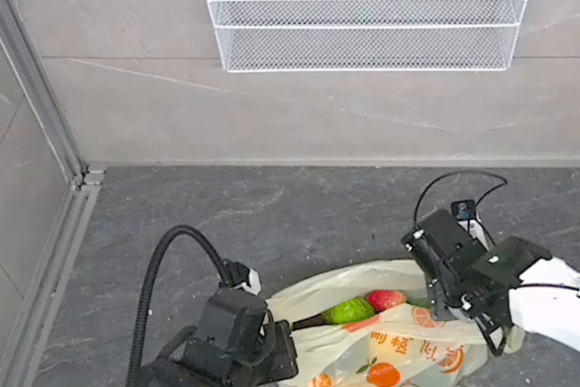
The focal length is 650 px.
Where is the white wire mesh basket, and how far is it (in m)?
(304, 4), 0.987 m
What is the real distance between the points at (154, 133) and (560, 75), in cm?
74.3
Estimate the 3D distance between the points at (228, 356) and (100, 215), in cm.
64.1
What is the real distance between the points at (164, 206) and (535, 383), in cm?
69.9
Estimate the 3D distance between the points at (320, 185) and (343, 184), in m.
0.043
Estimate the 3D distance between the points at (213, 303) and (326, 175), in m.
0.607
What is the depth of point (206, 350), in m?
0.644
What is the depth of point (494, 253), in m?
0.651
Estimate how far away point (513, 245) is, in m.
0.656
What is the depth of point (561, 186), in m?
1.212
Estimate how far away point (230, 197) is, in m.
1.186
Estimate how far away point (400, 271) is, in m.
0.866
